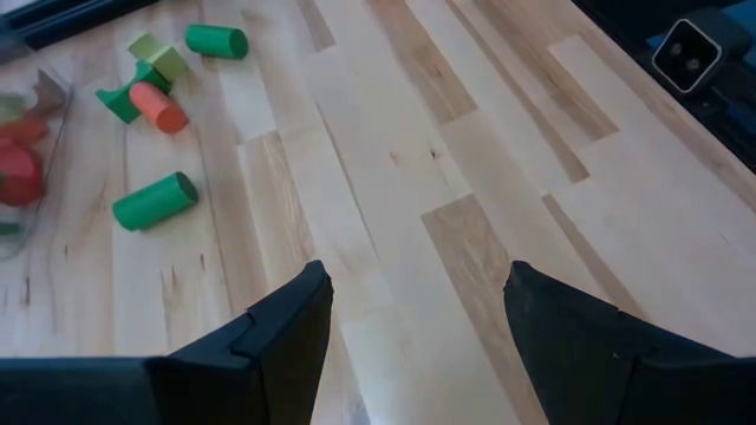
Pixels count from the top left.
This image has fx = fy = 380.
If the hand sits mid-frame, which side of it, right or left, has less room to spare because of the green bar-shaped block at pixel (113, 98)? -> Left.
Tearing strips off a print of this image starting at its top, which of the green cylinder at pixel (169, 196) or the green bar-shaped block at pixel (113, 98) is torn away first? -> The green bar-shaped block.
